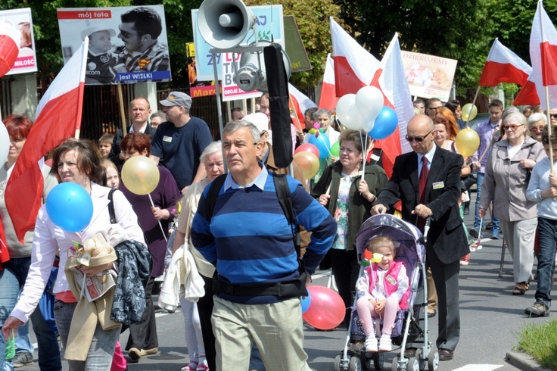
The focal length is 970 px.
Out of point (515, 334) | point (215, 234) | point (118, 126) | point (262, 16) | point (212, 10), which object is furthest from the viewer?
point (118, 126)

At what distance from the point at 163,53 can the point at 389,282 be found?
27.9ft

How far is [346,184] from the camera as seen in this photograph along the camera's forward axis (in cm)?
863

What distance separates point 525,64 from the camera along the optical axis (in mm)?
15057

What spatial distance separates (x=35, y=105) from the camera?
854 inches

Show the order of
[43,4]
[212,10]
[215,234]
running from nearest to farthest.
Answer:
1. [215,234]
2. [212,10]
3. [43,4]

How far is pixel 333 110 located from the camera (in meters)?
16.7

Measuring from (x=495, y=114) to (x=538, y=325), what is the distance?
8.40 m

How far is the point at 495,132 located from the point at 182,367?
317 inches

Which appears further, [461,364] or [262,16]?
[262,16]

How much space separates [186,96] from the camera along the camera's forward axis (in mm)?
10538

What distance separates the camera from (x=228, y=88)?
44.6 ft

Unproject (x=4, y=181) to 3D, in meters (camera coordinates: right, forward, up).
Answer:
(-2.01, 7.15, 0.03)

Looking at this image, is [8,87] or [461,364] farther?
[8,87]

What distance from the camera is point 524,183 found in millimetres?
11198

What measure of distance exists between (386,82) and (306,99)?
637 centimetres

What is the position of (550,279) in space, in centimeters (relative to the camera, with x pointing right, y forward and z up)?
(270, 963, -93)

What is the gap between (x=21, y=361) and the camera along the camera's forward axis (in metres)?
8.23

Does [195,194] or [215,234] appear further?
[195,194]

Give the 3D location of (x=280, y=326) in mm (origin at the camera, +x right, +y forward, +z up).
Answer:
(10, 5336, -775)

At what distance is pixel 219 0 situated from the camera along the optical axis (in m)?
7.09

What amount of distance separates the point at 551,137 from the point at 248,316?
5598 mm

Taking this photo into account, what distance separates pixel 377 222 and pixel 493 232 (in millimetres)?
8770
